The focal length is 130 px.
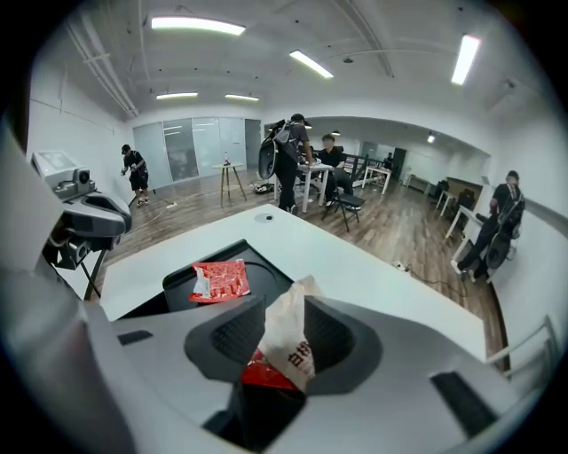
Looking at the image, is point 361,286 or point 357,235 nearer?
point 361,286

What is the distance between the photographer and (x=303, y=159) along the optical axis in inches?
75.43

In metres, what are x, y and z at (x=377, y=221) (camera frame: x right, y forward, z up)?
(1.597, 2.058, 0.154)

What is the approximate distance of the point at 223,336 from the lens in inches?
2.48

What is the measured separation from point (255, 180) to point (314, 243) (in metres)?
4.025

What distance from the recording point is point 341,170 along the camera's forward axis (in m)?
1.730

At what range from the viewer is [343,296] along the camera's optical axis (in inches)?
8.50

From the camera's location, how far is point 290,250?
1.043ft

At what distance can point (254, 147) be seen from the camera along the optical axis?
5357 mm

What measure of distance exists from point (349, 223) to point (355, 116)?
3.273 meters

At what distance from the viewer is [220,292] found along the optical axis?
0.138 m

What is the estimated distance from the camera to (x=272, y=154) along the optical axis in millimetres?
1422

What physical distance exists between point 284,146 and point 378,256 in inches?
65.04

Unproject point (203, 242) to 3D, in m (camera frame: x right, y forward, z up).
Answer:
(-0.219, 0.325, -0.033)

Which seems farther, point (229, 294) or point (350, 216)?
point (350, 216)

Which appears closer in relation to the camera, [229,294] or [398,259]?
[229,294]

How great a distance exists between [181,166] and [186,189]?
1602 millimetres
